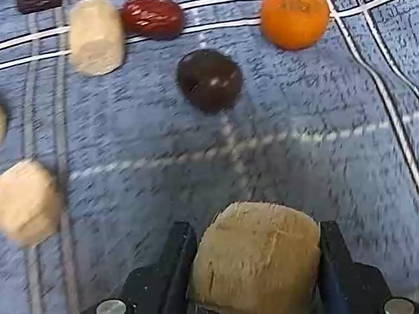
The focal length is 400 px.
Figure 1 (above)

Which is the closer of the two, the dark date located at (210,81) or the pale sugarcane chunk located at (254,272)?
the pale sugarcane chunk

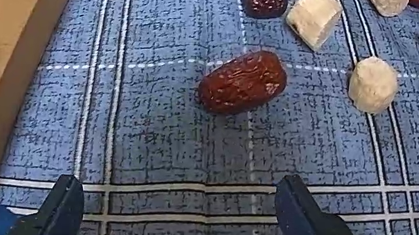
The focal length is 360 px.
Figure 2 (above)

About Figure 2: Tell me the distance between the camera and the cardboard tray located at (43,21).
approx. 0.190 meters

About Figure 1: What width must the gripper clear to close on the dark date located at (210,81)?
approx. 0.028 meters

